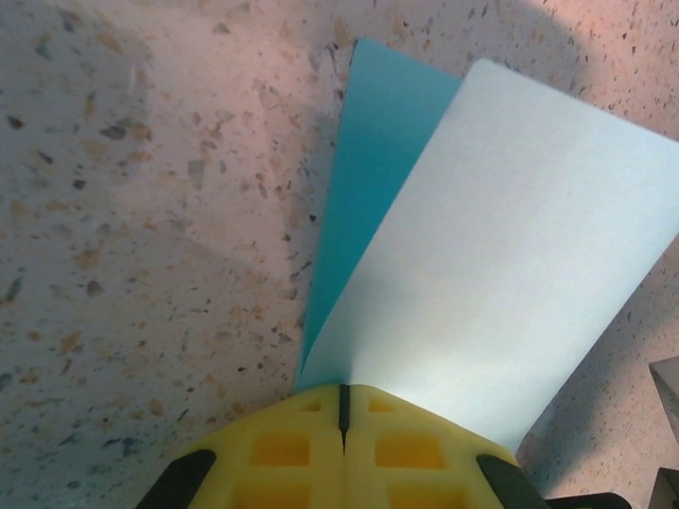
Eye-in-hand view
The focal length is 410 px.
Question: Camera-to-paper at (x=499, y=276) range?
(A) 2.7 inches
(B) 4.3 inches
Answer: (B) 4.3 inches

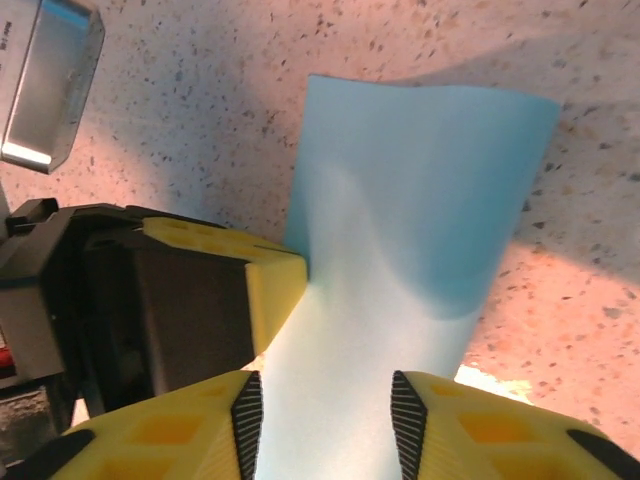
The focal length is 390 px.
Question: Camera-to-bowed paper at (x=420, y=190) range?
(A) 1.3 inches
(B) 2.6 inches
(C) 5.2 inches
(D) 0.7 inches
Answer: (C) 5.2 inches

